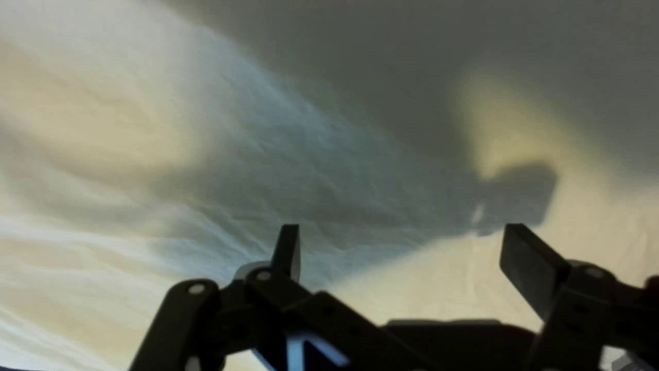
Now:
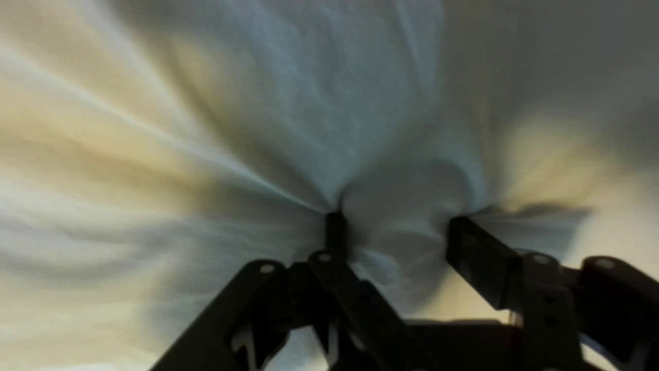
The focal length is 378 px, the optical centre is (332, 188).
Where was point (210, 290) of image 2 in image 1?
[214, 228]
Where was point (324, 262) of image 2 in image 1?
on the gripper
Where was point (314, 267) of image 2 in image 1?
on the gripper
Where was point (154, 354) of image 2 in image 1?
[168, 276]
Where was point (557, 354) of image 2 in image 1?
on the gripper
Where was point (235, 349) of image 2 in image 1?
on the gripper
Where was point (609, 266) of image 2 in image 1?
on the gripper
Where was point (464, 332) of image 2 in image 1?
on the gripper
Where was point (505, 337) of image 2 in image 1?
on the gripper
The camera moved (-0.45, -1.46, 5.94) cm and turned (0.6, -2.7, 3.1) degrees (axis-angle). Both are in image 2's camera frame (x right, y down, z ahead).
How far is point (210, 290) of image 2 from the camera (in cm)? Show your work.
Match in image 1: (214, 228)
Lens distortion: small
With the camera's turn undone = (214, 228) rotated by (-0.6, 2.7, -3.1) degrees = (236, 237)
Parallax in y = 237 - 290 = -53 px
Pixels from centre = 237 - 188 = 49 px
Depth = (focal length · move down - pixels from centre · move ahead) / parallax = (378 · (-1.46) - 49 · 5.94) / (-53) = (-551.88 - 291.06) / (-53) = -842.94 / (-53) = 15.9 cm
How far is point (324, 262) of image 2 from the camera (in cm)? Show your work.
Match in image 1: it moves with the camera, so can't triangulate
Estimated depth ≈ 12.2 cm
